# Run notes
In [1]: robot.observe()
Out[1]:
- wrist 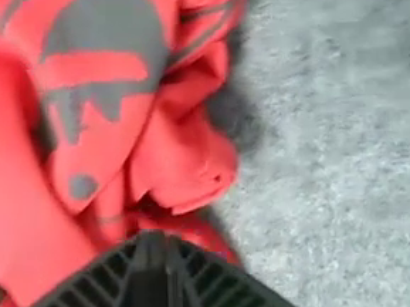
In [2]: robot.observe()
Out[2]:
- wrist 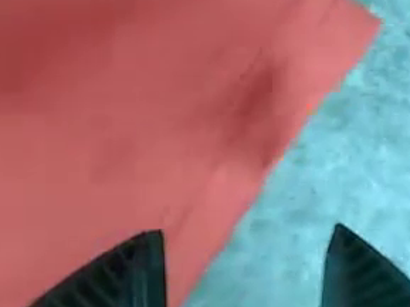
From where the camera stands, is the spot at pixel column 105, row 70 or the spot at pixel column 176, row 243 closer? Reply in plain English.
Closer: the spot at pixel column 105, row 70
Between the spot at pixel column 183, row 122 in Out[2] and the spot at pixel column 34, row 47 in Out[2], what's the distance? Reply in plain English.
1.4 in
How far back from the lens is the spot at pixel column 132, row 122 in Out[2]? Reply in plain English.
About 5.7 in.
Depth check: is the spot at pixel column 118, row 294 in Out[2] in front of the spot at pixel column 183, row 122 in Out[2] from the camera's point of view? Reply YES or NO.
YES
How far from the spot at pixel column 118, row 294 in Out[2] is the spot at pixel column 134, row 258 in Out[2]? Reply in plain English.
It's about 0.5 in.
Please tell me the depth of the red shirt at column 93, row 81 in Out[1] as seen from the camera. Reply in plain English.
I'd estimate 7.5 in.
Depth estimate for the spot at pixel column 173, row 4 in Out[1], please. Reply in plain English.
Roughly 7.4 in.
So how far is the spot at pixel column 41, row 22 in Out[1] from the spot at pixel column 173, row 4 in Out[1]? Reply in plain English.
The distance is about 1.6 in.
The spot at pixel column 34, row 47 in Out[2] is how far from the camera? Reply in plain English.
I'd estimate 5.5 in.
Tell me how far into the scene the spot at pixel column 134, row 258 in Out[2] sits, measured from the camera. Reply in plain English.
I'd say 4.8 in.
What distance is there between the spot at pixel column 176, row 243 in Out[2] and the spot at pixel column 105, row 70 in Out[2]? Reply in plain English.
2.0 in
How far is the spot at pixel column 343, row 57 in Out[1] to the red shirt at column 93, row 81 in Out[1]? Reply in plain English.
Just about 3.9 in.
